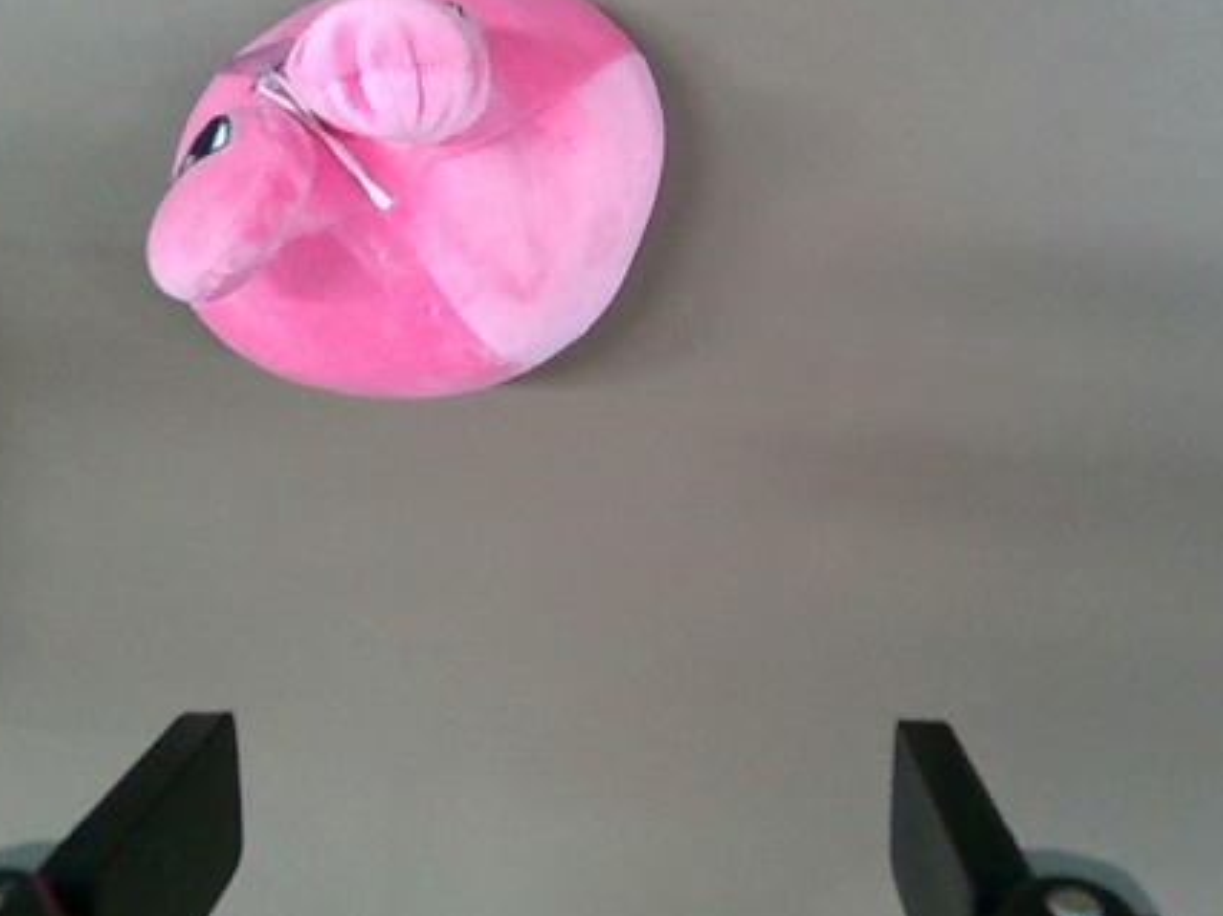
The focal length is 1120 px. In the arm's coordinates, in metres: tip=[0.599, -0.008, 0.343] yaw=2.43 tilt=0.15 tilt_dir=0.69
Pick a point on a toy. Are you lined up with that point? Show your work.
Toy: pixel (432, 199)
Going straight down, the gripper lands at: (639, 281)
Offset right in the image ≈ -0.059 m
Offset up in the image ≈ 0.055 m
Image right, in the arm's axes = (cos(yaw), sin(yaw)) = (cos(2.43), sin(2.43)) = (-0.757, 0.653)
Image up, in the arm's axes = (-sin(yaw), cos(yaw)) = (-0.653, -0.757)
Move = offset right * image right + offset up * image up = -0.059 * (-0.757, 0.653) + 0.055 * (-0.653, -0.757) = (0.009, -0.080) m
Target = tip + move = (0.599, -0.008) + (0.009, -0.080) = (0.608, -0.088) m
Length of the move = sqrt(0.009^2 + (-0.080)^2) = 0.081 m
Lined up (within 0.02 m)? 0.081 >= 0.02, so no
